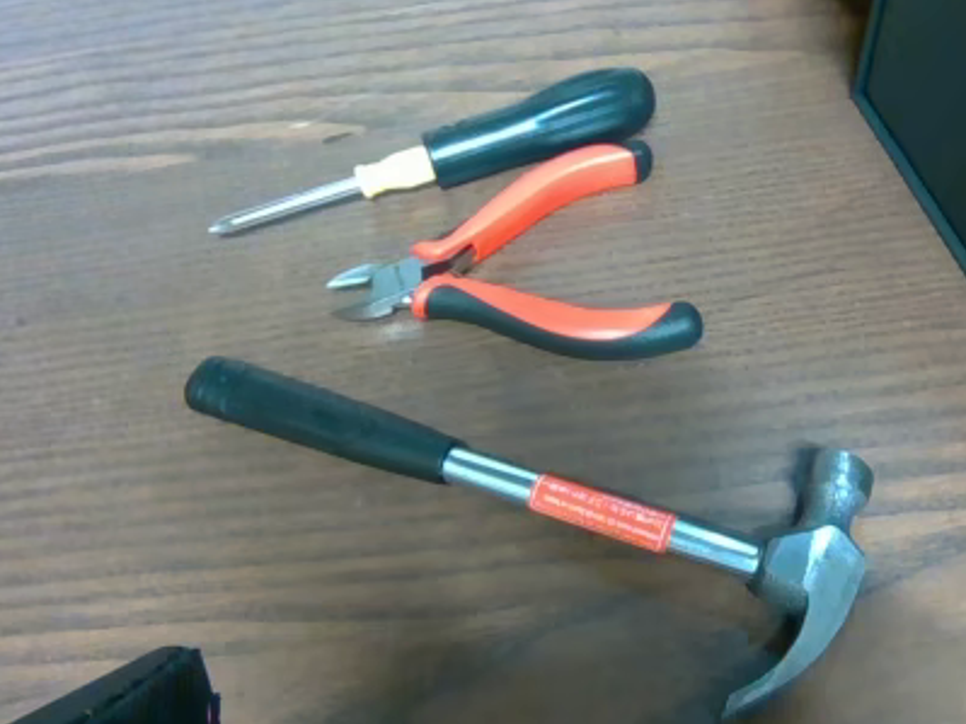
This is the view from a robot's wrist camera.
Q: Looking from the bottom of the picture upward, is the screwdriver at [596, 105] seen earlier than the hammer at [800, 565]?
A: No
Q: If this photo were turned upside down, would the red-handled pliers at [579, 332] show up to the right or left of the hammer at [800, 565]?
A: Right
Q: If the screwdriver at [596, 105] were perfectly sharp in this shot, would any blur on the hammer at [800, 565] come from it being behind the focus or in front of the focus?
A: In front of the focus
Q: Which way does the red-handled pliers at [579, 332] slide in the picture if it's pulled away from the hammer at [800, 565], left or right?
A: Left
